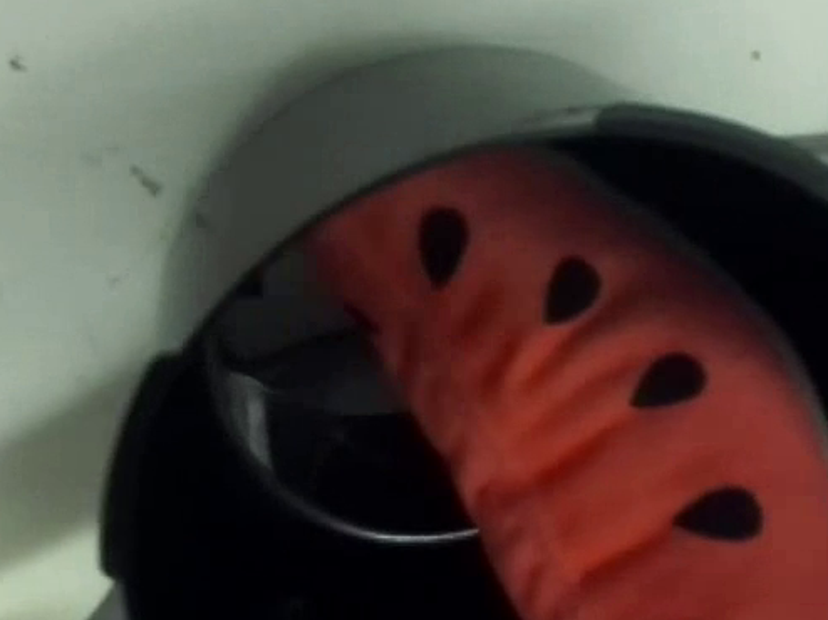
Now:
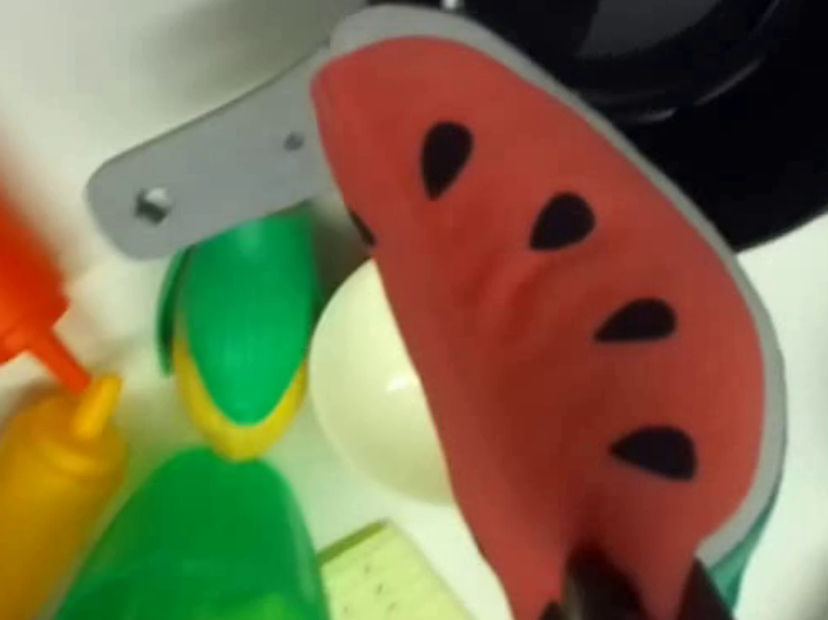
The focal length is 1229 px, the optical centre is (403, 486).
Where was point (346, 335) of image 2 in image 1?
out of view
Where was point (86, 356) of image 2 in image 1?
out of view
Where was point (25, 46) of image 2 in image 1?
out of view
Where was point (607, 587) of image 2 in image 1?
on the gripper
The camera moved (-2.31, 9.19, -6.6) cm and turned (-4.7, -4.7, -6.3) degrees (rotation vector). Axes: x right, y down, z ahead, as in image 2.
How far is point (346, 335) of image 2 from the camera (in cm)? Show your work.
In image 1: out of view, so can't triangulate
Depth by eye ≈ 32.1 cm
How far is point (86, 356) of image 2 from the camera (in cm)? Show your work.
In image 1: out of view, so can't triangulate
Depth by eye ≈ 35.7 cm
